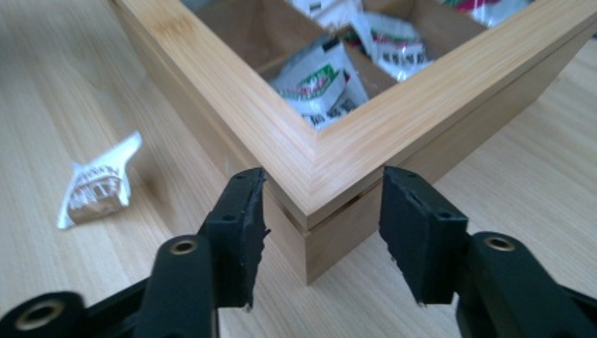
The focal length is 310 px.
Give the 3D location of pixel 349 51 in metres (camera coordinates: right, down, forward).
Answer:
(0.027, -0.061, 0.156)

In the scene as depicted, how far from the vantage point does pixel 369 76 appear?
15.3 centimetres

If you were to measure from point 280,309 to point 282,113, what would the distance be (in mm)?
105

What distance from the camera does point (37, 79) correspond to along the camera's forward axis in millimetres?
270

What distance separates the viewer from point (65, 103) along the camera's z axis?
252mm

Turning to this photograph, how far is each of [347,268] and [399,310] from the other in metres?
0.03

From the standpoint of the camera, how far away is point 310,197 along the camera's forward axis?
0.318 feet

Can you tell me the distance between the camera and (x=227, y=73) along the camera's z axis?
12.9 centimetres

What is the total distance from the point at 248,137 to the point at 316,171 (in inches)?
1.11

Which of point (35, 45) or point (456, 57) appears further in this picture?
point (35, 45)

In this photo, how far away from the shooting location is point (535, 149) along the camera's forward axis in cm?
21.0

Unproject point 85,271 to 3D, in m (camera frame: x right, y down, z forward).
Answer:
(-0.123, 0.059, 0.176)

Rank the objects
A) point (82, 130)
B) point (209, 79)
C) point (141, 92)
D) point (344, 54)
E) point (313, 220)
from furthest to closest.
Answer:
point (141, 92) > point (82, 130) > point (344, 54) > point (209, 79) > point (313, 220)

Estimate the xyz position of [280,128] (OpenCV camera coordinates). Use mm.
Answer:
(-6, -15, 112)

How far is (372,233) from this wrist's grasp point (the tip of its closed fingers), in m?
0.08

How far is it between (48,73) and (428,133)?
12.83 inches

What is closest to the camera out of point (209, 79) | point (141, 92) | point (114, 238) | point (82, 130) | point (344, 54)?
point (209, 79)

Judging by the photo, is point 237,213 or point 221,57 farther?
point 221,57

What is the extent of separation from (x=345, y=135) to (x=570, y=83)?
24.8cm

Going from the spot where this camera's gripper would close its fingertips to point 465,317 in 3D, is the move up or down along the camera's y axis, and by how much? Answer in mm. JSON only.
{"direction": "down", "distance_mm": 25}

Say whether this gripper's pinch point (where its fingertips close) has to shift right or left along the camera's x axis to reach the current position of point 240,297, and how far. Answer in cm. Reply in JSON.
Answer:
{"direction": "left", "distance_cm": 2.3}

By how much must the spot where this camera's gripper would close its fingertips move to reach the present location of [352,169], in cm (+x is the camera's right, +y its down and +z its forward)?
(1.0, -0.8, -1.0)

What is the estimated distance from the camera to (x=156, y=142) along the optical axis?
22.5 cm

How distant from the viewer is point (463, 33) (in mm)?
174

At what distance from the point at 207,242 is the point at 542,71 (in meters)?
0.21

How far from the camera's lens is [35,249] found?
0.18 m

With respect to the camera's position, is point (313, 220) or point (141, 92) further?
point (141, 92)
